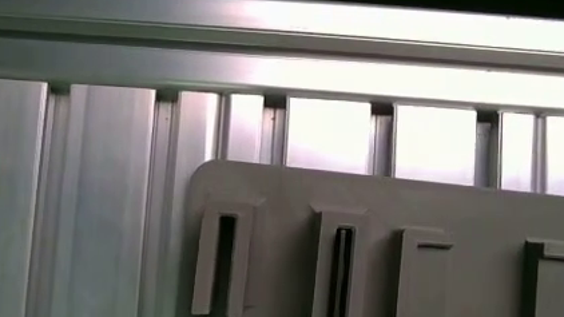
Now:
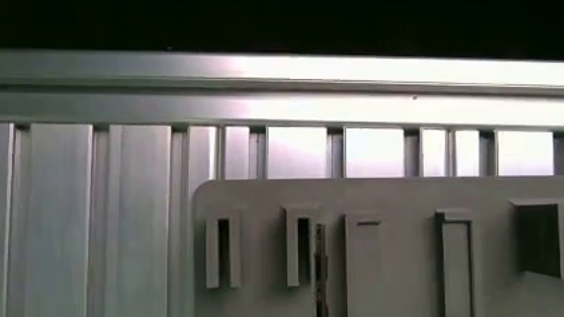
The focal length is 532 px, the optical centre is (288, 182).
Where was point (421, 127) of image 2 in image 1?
[501, 110]
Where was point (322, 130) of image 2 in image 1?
[365, 106]
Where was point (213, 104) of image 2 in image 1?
[217, 64]
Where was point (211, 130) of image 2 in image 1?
[211, 98]
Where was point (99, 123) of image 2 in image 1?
[57, 82]
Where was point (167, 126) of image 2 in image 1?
[151, 90]
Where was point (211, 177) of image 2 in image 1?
[208, 162]
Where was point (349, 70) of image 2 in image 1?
[405, 26]
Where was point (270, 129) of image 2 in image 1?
[293, 100]
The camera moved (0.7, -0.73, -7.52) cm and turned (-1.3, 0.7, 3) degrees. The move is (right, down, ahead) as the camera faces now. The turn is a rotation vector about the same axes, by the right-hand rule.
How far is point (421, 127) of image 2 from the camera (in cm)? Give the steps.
Match in image 1: (501, 110)
Lens distortion: small
With the camera's turn undone = (501, 110) rotated by (1.3, -0.7, -3) degrees = (490, 87)
Parallax in x = 490 − 421 = 69 px
Pixels from centre = 490 − 288 = 202 px
Depth = (focal length × move right − pixels from centre × move ahead) ÷ parallax = (532 × 0.7 − 202 × (-7.52)) ÷ 69 = (372.4 − (-1519.04)) ÷ 69 = 1891.44 ÷ 69 = 27.4 cm
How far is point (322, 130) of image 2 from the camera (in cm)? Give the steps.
Match in image 1: (365, 106)
Lens distortion: small
With the camera's turn undone = (365, 106) rotated by (1.3, -0.7, -3) degrees = (354, 90)
Parallax in y = 90 − 130 = -40 px
Pixels from centre = 90 − 182 = -92 px
Depth = (focal length × move down − pixels from centre × move ahead) ÷ parallax = (532 × (-0.73) − (-92) × (-7.52)) ÷ (-40) = (-388.36 − 691.84) ÷ (-40) = -1080.2 ÷ (-40) = 27.0 cm
